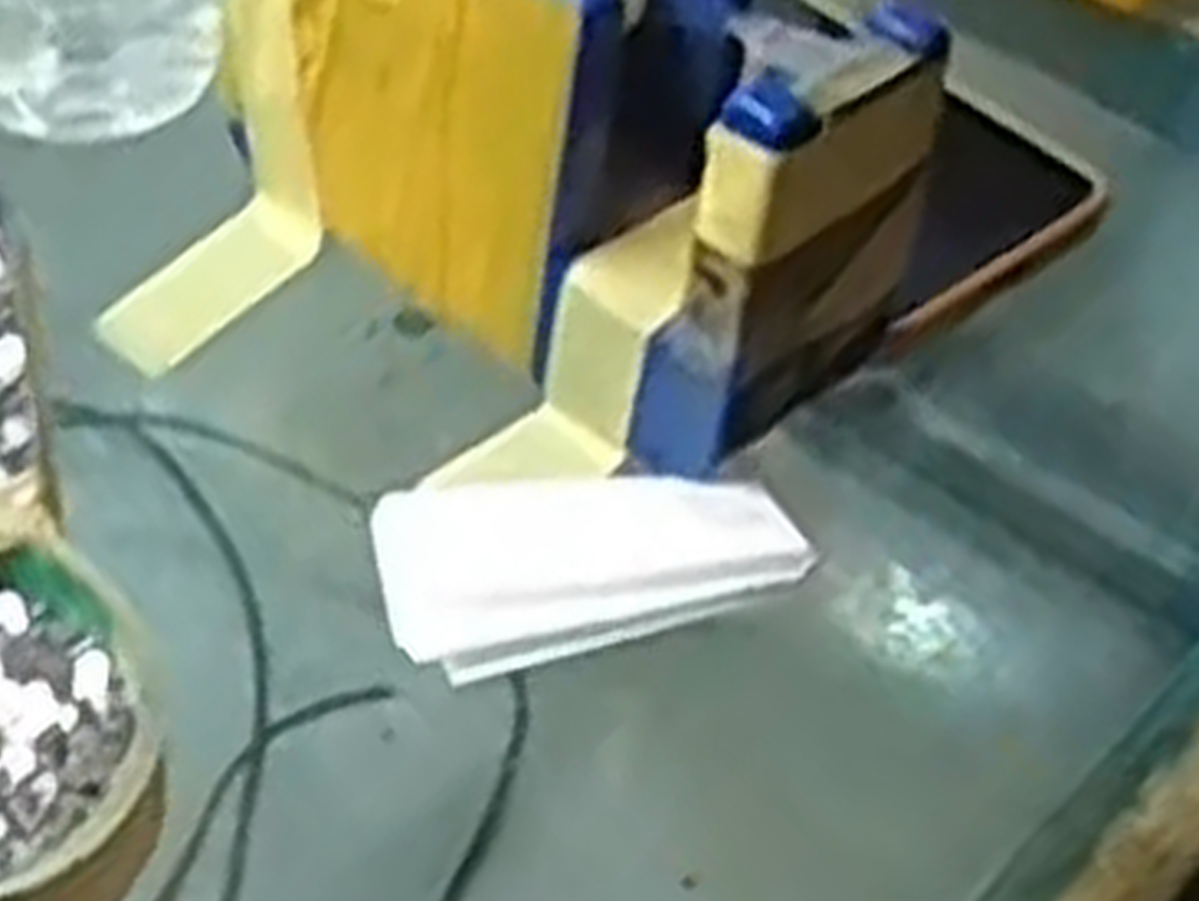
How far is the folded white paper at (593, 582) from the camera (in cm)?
38.6
